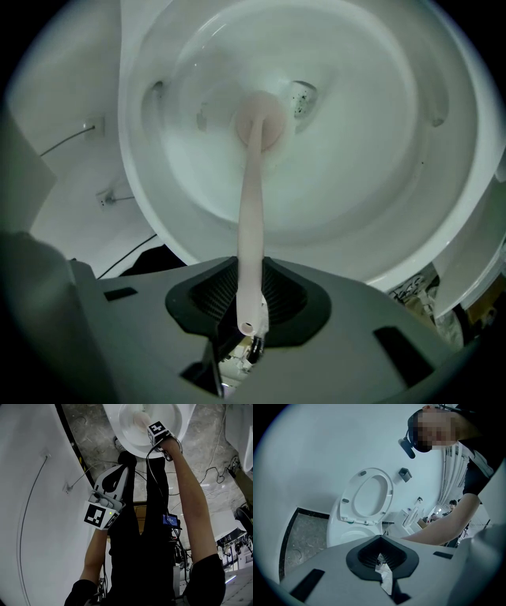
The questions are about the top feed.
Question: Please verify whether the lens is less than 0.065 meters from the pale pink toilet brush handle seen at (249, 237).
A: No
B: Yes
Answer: A

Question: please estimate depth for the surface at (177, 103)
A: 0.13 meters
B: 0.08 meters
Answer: A

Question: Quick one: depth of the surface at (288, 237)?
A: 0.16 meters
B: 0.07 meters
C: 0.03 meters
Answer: A

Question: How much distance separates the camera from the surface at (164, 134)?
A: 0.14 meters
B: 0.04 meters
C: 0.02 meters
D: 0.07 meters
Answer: A

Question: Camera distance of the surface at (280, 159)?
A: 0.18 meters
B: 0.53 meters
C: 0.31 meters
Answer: A

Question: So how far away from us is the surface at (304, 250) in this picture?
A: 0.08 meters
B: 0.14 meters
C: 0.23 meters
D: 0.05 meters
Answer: B

